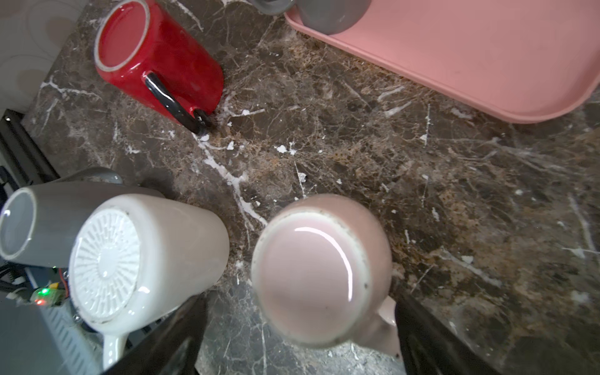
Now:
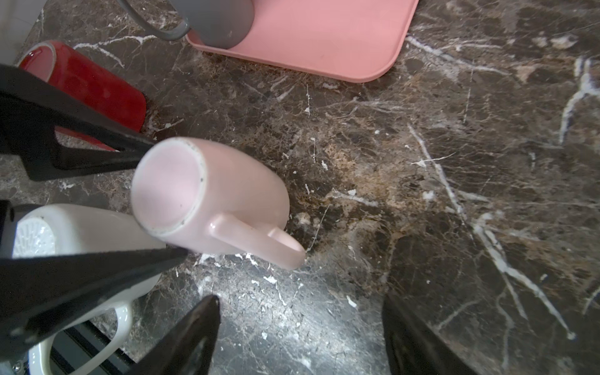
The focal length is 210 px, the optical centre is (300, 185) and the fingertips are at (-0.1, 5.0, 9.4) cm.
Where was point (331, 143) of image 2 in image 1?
[449, 189]
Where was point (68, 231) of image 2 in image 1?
[153, 236]
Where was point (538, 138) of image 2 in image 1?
out of view
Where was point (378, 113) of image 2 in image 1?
[526, 168]
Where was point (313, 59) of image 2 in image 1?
[445, 73]
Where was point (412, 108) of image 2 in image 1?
[581, 174]
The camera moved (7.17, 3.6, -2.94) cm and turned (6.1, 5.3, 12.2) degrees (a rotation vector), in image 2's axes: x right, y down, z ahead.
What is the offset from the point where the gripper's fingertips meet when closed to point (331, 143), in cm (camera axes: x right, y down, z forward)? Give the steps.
In image 1: (449, 189)
Lens distortion: small
Corrected for the turn = (449, 189) rotated by (-6.1, -5.3, -12.2) degrees = (422, 183)
Shift in x = 422 - 331 = 91 px
Pixels from centre = 422 - 300 = 122 px
Depth = (focal length * move right - pixels from centre * move ahead) / shift = (210 * 7.17 - 122 * (-2.94)) / 91 = (1505.7 - (-358.68)) / 91 = 1864.38 / 91 = 20.5 cm
Right of the camera ≈ 3.0 cm
Down from the camera ≈ -3.9 cm
Offset = (right, down, depth) - fingertips = (3.0, -3.9, 20.5) - (-0.1, 5.0, 9.4) = (3.1, -8.9, 11.1) cm
Would the fingertips close on that exact spot? no
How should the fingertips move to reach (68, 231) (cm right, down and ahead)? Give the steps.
In image 1: (153, 236)
Lens distortion: small
Corrected for the turn = (153, 236) rotated by (-6.1, -5.3, -12.2) degrees = (134, 301)
Shift in y = 301 - 231 = 70 px
Pixels from centre = 301 - 185 = 116 px
Depth = (focal length * move down - pixels from centre * move ahead) / shift = (210 * 3.6 - 116 * (-2.94)) / 70 = (756 - (-341.04)) / 70 = 1097.04 / 70 = 15.7 cm
Right of the camera ≈ -17.4 cm
Down from the camera ≈ 3.2 cm
Offset = (right, down, depth) - fingertips = (-17.4, 3.2, 15.7) - (-0.1, 5.0, 9.4) = (-17.3, -1.8, 6.3) cm
Would the fingertips close on that exact spot? no
